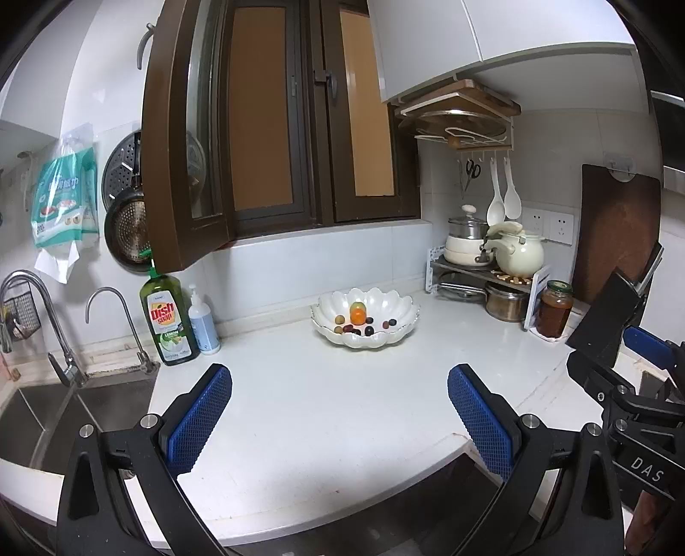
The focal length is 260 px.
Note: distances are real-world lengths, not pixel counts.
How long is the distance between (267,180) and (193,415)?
32.33 inches

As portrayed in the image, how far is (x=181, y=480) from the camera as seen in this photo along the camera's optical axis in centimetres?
26.4

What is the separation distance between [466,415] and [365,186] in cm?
85.6

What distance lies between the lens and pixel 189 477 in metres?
0.27

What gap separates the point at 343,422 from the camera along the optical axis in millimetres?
400

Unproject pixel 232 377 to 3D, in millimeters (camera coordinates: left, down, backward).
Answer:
(234, 191, -524)

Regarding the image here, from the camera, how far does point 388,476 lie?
29.3 cm

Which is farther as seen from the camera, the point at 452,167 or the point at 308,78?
the point at 452,167

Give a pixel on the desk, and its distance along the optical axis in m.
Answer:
(326, 411), 0.428 m

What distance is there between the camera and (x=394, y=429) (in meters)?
0.38

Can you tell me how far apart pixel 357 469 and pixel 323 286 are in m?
0.56

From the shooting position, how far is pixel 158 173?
1.011 ft

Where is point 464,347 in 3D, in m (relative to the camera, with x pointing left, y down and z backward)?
(-0.301, 0.138, -0.574)

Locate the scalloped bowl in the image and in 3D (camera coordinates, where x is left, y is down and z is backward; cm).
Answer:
[403, 310], at (-17.6, 5.6, -71.0)

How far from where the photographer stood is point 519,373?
0.45m

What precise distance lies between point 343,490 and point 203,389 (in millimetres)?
302

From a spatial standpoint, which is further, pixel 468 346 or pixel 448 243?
pixel 448 243

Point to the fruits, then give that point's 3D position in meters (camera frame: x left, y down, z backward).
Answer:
(358, 319), at (-0.051, 0.079, -0.714)

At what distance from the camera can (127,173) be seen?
1.492 ft

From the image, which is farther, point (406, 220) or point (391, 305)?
point (406, 220)
